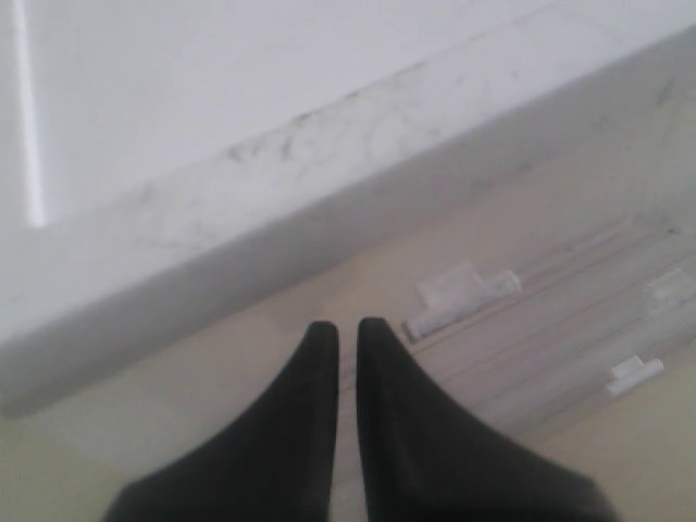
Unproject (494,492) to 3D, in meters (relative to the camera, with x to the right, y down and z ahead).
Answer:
(0.015, 0.026, 0.056)

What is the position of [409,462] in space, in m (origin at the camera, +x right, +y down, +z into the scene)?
(0.007, 0.027, 0.064)

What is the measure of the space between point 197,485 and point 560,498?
1.47 inches

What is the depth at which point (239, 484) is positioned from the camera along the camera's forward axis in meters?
0.056

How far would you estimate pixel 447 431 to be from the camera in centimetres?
7.3

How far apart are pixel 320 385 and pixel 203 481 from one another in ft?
0.107

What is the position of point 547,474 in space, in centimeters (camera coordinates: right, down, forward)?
(2.3, 2.7, 6.1)

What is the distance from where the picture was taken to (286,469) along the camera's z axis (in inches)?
2.34

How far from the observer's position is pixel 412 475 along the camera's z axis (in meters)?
0.061

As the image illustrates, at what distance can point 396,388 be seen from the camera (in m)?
0.086

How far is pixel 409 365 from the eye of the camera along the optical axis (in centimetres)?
9.3

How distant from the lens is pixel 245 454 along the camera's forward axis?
0.212ft

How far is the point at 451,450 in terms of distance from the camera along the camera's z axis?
67 millimetres

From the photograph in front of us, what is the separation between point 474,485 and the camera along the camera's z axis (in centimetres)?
5.7

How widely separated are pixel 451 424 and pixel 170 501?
0.039m
